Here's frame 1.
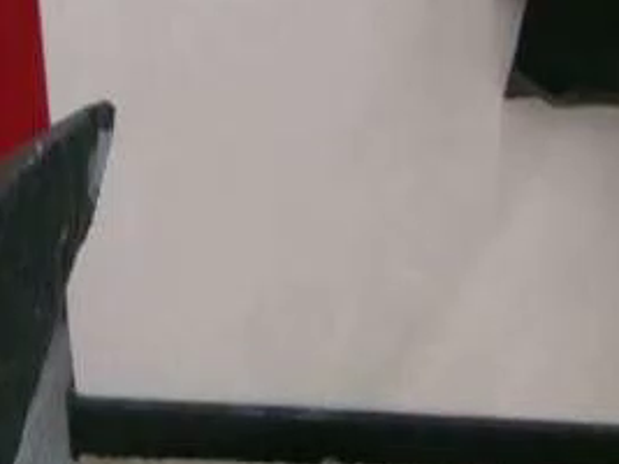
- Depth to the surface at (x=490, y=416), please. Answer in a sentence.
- Along the camera's viewing axis, the surface at (x=490, y=416) is 78.9 centimetres out.
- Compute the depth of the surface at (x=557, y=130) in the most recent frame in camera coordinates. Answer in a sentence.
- The range from the camera to the surface at (x=557, y=130) in the most recent frame is 66.3 centimetres.
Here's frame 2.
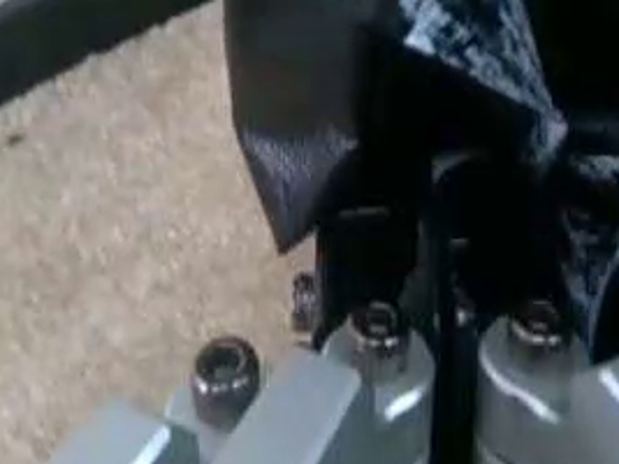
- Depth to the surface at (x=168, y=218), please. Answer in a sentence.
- The estimated depth of the surface at (x=168, y=218) from the camera is 41.9 centimetres.
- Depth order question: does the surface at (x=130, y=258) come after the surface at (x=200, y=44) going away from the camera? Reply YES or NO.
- NO
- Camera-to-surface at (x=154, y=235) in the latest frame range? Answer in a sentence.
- Measured from the camera, the surface at (x=154, y=235) in the latest frame is 41.4 centimetres away.
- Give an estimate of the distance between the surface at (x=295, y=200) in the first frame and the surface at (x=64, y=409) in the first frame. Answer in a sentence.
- The surface at (x=295, y=200) in the first frame and the surface at (x=64, y=409) in the first frame are 34.7 centimetres apart.
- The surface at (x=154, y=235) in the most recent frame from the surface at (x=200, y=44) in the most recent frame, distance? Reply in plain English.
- Straight-line distance, the surface at (x=154, y=235) in the most recent frame to the surface at (x=200, y=44) in the most recent frame: 11.3 centimetres.
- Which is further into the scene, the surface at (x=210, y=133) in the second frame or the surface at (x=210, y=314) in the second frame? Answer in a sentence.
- Looking at the surface at (x=210, y=133) in the second frame and the surface at (x=210, y=314) in the second frame, the one further back is the surface at (x=210, y=133) in the second frame.
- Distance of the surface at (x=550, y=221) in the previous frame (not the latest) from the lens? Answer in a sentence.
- The camera is separated from the surface at (x=550, y=221) in the previous frame (not the latest) by 69.9 centimetres.
